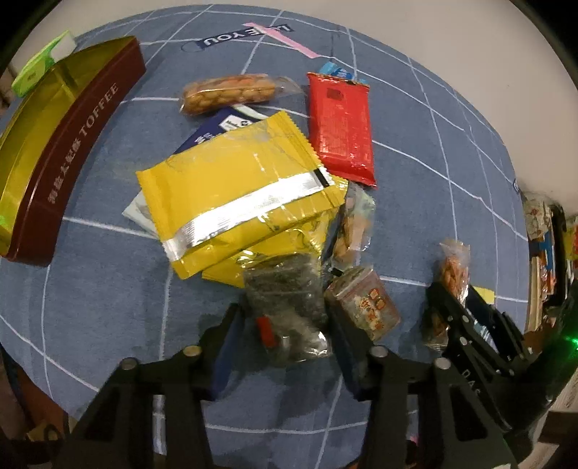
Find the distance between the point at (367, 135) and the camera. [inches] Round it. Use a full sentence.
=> From the viewpoint of this photo, the point at (367, 135) is 6 in away.
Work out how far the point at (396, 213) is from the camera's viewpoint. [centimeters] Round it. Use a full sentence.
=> The camera sees the point at (396, 213) at a depth of 17 cm.
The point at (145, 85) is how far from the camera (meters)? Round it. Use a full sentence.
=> Looking through the camera, the point at (145, 85) is about 0.14 m away.
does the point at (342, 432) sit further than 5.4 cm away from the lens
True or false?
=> True.
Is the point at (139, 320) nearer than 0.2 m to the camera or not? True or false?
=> True.
